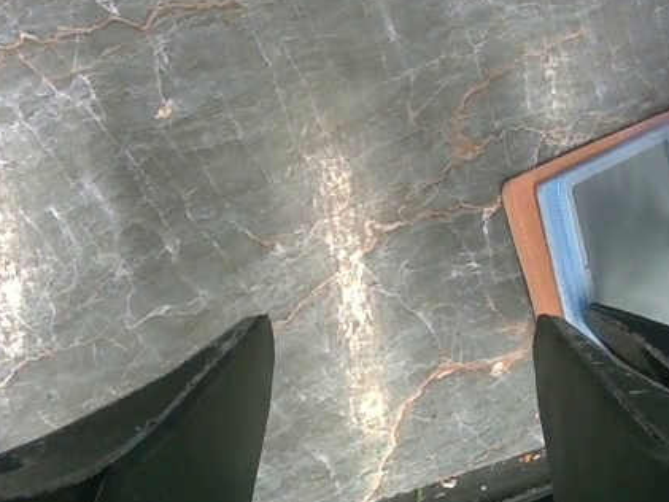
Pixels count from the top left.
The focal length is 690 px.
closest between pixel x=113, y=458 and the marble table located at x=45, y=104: Pixel x=113, y=458.
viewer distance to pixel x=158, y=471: 8.4 cm.
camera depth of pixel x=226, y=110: 22.8 cm.
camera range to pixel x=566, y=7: 25.5 cm.
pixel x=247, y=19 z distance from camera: 22.4 cm.
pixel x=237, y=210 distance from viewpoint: 23.6 cm.
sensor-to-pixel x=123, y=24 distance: 21.5 cm.
